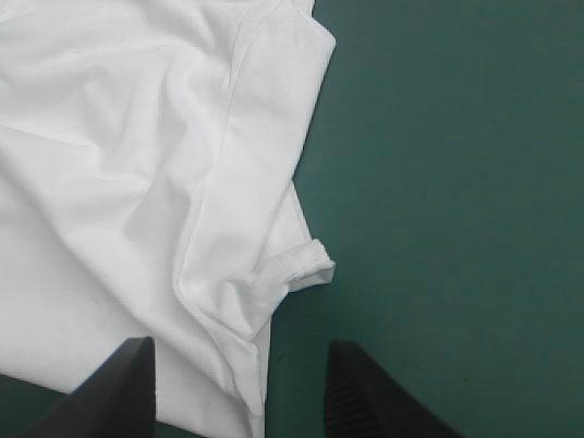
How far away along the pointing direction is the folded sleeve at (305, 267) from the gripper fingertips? Close to 17.5 cm.
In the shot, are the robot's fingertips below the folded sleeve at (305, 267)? Yes.
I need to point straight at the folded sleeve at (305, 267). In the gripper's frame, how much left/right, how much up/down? Shift 3.9 cm to the right and 5.1 cm down.
